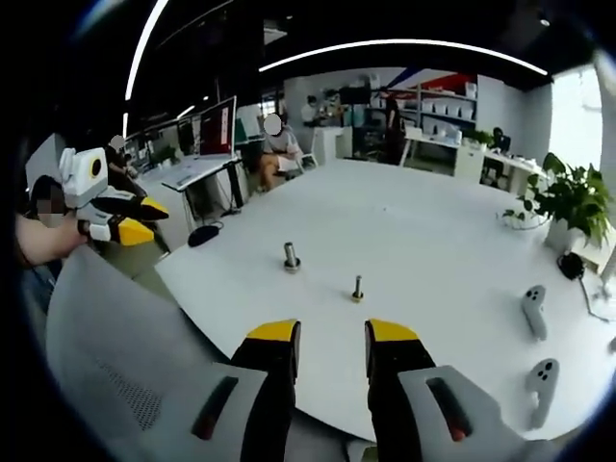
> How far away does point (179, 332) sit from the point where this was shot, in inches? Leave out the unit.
11
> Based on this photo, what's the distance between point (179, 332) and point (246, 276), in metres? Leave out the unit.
0.19
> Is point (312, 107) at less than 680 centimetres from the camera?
yes
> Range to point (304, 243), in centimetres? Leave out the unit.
50
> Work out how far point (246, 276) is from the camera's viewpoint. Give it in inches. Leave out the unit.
16
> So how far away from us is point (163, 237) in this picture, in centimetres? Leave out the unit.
161
